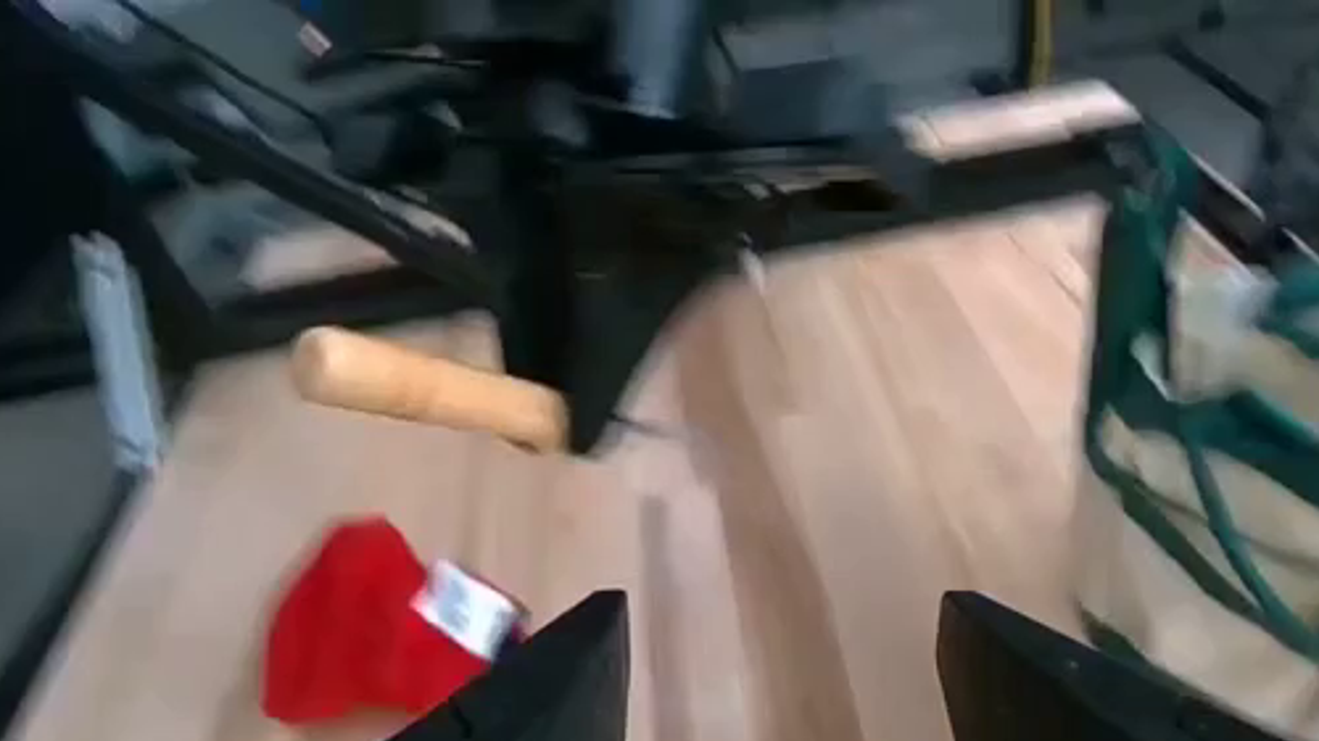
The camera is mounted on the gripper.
How wide should I open the fingers to get around the wooden handle at x=360, y=373?
about 1.5 cm

For this image, determine the depth of the wooden handle at x=360, y=373.
about 18.8 cm

